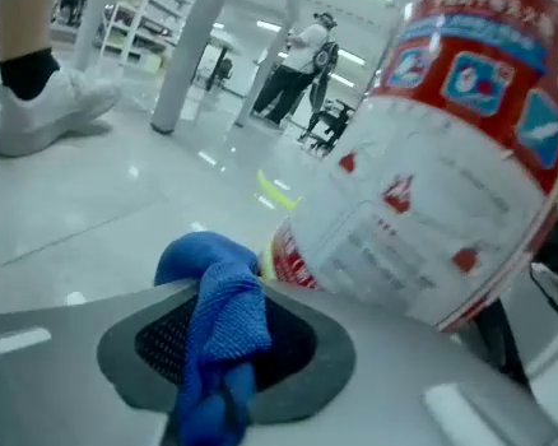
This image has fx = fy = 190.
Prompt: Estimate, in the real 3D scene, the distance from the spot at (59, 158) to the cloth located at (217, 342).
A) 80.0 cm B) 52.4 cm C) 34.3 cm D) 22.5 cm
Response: C

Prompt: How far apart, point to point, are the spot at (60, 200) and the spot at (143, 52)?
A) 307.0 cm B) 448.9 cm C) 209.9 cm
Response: B

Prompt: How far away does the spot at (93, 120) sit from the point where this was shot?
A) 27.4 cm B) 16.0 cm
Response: A

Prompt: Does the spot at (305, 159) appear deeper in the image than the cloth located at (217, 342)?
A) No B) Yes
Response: B

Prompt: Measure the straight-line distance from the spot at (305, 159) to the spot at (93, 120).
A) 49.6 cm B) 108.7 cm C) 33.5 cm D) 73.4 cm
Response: B

